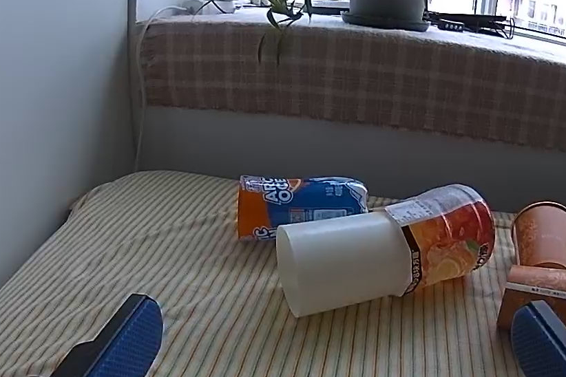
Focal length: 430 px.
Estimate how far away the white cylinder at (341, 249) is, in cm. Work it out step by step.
Actual size ≈ 6.7 cm
Edges: (336, 218), (351, 304)
Size in pixels = √((351 − 336)² + (304 − 218)²) = 87 px
Distance from the camera = focal length × actual size / size in pixels = 430 × 6.7 / 87 = 33.1 cm
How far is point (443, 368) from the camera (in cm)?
28.2
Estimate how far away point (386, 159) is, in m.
0.61
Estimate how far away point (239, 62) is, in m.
0.58
